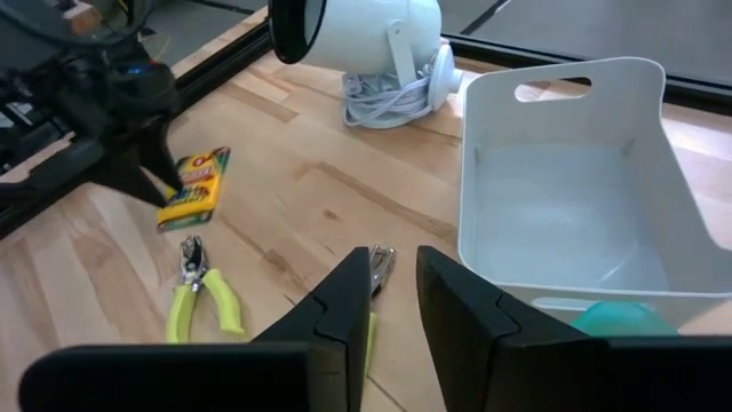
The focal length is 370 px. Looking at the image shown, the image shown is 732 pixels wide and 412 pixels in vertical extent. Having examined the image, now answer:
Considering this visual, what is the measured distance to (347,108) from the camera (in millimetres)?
463

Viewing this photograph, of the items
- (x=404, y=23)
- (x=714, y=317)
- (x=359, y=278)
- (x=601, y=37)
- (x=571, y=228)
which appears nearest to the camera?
(x=359, y=278)

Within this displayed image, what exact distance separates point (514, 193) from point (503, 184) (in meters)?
0.014

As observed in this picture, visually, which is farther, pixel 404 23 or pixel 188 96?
pixel 188 96

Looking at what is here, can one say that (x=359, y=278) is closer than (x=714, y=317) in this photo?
Yes

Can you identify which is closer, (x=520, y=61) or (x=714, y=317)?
(x=714, y=317)

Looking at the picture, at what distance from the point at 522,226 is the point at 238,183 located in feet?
1.026

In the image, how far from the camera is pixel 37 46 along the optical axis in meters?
0.276

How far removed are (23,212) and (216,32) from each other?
3.061m

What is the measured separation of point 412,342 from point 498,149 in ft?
0.658

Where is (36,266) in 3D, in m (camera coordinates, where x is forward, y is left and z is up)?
(0.440, 0.393, -0.076)

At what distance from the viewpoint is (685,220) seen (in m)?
0.226

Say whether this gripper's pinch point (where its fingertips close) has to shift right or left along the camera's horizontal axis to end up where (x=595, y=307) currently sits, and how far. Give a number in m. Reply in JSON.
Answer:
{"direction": "right", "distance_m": 0.107}

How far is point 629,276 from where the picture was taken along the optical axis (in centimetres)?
25.6

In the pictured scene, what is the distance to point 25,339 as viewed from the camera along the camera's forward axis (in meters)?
0.369

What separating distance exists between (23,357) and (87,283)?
81 millimetres

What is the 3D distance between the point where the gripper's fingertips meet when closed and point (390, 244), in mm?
221

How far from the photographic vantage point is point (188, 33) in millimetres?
3267

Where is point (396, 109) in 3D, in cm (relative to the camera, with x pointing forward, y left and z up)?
(39.7, -3.3, 9.9)

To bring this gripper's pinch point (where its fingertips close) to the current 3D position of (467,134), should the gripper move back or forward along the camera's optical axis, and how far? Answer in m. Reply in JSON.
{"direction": "forward", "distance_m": 0.186}

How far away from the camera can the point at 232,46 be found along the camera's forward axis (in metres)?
0.662

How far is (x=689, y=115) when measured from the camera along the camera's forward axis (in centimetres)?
33.0

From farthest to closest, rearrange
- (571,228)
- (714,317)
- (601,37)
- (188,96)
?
(601,37) > (188,96) > (571,228) > (714,317)

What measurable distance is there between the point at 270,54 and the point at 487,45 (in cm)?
37.4

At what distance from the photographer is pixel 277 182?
42.2 centimetres

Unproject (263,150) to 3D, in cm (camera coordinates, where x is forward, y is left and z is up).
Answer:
(47.0, 12.8, 6.5)

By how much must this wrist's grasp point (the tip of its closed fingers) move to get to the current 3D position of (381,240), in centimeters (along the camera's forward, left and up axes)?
(22.6, -0.4, -1.6)
